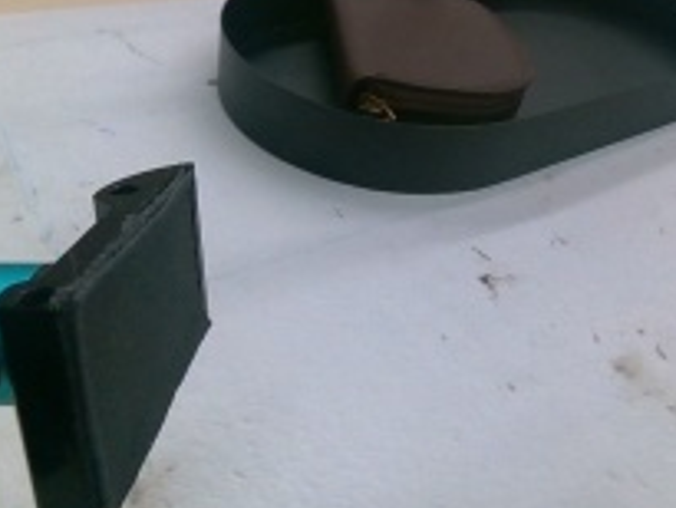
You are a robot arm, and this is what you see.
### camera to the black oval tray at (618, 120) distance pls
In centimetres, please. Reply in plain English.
30.6 cm from the camera.

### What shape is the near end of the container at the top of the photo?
Its near end is rounded, with a smoothly curved rim.

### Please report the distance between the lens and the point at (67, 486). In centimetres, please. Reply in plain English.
Close to 7.5 cm.

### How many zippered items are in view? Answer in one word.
One

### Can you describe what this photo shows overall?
A dark tray with a brown zippered case in it rests on a white surface scattered with small dark marks and specks. A dark gripper finger reaches in from the left, with a bit of teal visible behind it.

